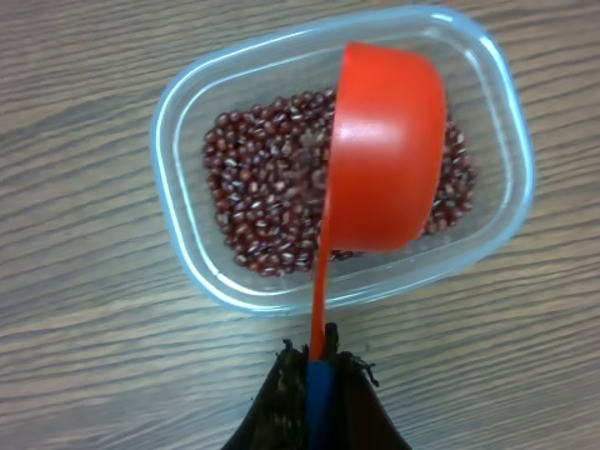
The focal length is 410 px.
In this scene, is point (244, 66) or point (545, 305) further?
point (545, 305)

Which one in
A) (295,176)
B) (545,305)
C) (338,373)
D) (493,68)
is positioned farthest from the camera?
(545,305)

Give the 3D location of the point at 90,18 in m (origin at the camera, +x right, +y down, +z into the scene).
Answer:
(-0.123, -0.123, 0.247)

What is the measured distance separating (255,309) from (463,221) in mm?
110

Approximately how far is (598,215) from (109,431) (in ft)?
1.056

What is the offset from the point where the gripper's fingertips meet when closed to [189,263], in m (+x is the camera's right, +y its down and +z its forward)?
(-0.052, -0.019, 0.075)

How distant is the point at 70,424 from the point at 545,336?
28.6 cm

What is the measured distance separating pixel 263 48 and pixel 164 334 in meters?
0.167

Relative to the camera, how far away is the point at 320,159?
8.19 inches

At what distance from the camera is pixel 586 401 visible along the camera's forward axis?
23.7 cm

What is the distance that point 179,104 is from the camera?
0.171m

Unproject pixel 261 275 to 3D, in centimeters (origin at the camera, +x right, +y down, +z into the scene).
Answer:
(-1.8, 2.4, 19.6)

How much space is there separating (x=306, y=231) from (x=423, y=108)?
0.115 meters

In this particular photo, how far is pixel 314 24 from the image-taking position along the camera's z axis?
0.173 metres

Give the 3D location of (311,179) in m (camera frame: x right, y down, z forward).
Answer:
(0.006, -0.023, 0.206)

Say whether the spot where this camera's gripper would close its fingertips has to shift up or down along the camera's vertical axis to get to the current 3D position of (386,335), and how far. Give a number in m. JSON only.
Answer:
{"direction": "down", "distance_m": 0.032}

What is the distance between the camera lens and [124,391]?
0.792 feet

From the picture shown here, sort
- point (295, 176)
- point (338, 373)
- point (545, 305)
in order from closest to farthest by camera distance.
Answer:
1. point (338, 373)
2. point (295, 176)
3. point (545, 305)

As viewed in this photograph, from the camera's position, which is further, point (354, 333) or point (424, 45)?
point (354, 333)

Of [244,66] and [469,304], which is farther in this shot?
[469,304]

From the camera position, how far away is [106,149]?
0.245 m

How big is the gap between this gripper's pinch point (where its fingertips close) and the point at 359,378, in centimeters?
2.0

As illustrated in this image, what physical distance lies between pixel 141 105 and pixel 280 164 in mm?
100

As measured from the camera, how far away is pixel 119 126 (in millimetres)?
245

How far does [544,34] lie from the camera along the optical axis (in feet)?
0.797

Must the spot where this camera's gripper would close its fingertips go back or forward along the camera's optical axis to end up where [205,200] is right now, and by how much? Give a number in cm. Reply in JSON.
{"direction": "forward", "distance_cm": 10.9}

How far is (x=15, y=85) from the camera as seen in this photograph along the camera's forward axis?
9.71 inches
